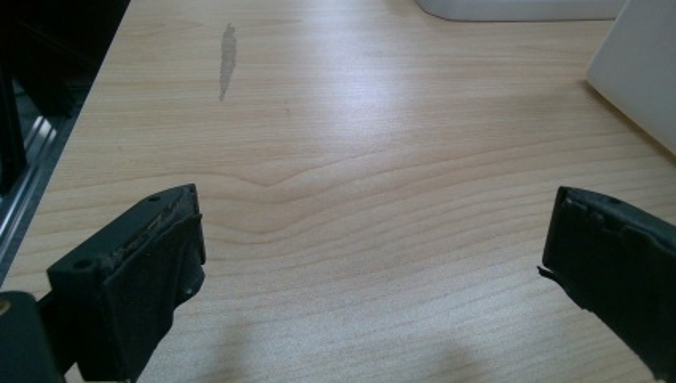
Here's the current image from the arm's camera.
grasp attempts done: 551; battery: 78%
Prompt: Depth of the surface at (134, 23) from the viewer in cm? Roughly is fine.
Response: 24 cm

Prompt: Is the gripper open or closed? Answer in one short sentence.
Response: The gripper is open.

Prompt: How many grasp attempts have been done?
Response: 551 grasp attempts

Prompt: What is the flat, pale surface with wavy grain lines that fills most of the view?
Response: a wooden tabletop

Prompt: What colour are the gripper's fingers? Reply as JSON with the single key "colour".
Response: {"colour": "black"}

